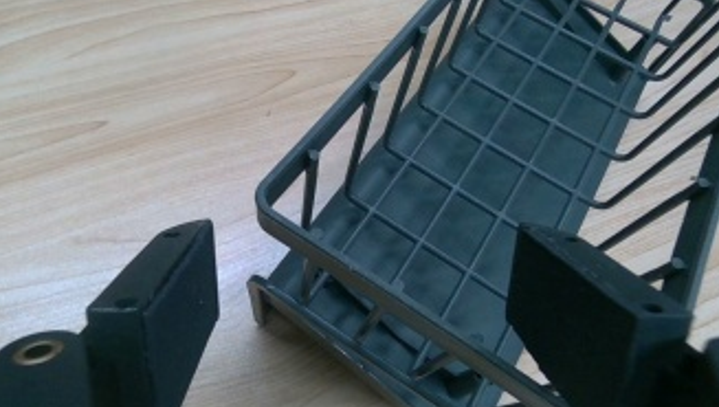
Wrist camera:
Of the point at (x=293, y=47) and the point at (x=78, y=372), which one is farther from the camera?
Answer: the point at (x=293, y=47)
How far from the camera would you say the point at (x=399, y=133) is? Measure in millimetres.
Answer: 232 millimeters
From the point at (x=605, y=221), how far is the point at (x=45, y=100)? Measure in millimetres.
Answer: 280 millimeters
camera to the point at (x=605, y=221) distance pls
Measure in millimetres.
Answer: 245 millimeters
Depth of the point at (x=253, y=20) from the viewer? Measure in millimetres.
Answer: 268 millimeters
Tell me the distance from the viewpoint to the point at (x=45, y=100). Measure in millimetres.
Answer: 221 millimeters
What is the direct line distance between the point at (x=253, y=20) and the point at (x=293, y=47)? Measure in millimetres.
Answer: 29 millimeters
